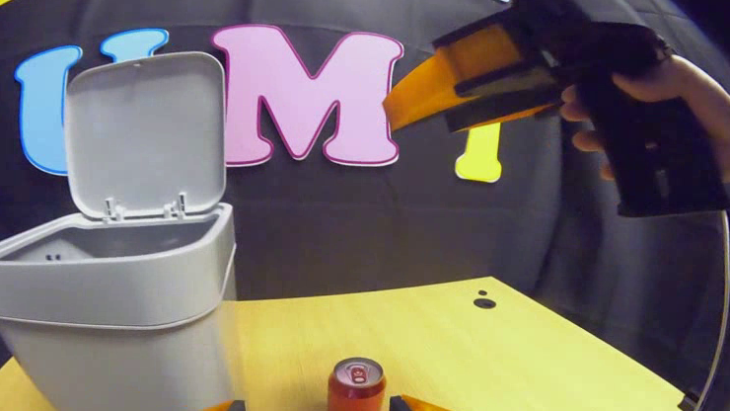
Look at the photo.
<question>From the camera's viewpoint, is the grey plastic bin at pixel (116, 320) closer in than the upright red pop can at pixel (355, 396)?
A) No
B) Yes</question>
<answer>B</answer>
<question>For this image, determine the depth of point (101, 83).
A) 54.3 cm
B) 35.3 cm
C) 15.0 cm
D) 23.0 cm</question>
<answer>D</answer>
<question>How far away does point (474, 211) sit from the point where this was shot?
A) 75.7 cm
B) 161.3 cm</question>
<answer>A</answer>
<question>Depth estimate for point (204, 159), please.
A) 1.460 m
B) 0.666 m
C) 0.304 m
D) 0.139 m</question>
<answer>C</answer>
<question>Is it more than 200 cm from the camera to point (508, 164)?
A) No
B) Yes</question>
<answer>A</answer>
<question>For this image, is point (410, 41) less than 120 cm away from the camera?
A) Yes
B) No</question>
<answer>A</answer>
